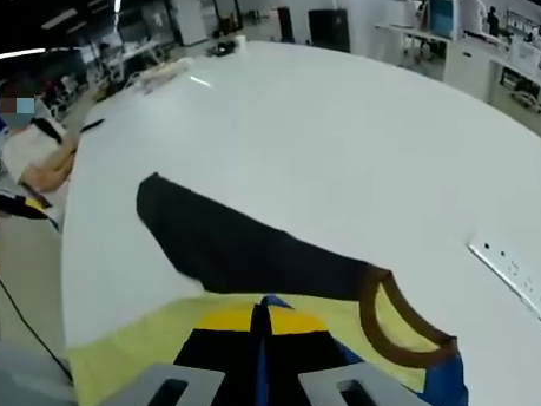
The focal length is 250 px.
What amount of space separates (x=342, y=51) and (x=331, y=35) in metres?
0.199

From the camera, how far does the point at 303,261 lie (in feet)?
1.004

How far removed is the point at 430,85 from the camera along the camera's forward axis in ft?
2.075

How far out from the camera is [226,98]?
718 mm

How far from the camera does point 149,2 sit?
381.8cm

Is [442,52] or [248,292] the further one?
[442,52]

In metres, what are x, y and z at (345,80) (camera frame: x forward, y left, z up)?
(0.696, -0.241, 0.382)

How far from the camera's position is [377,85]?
2.129 feet

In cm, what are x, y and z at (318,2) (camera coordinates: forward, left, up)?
(205.5, -55.4, 218.1)

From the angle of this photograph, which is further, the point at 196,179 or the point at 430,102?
the point at 430,102

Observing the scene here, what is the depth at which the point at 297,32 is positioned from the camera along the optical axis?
8.550 ft

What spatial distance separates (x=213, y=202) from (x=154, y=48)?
18.048 feet

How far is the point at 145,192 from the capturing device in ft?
1.481

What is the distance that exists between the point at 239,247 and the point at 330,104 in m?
0.444

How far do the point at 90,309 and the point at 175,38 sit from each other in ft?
20.525

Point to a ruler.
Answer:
[519, 288]

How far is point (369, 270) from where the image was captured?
27.7cm

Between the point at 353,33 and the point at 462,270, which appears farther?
the point at 353,33
